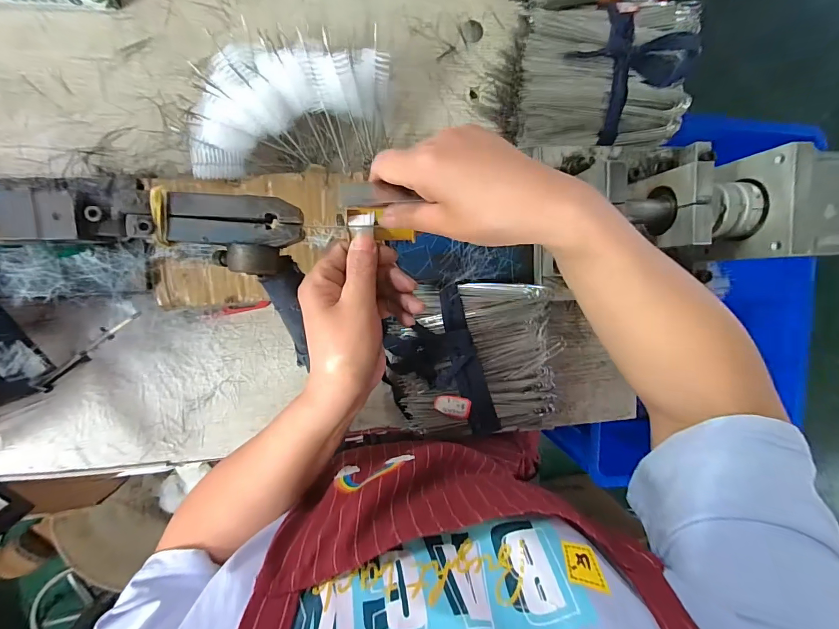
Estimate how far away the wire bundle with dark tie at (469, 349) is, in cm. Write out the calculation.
Opposite edges: (386, 358), (550, 358)
Real span ≈ 17.0 cm
Apparent span = 550 - 386 = 164 px
Focal length ≈ 390 px
Depth = focal length × real span / apparent span = 390 × 17.0 / 164 = 40.4 cm
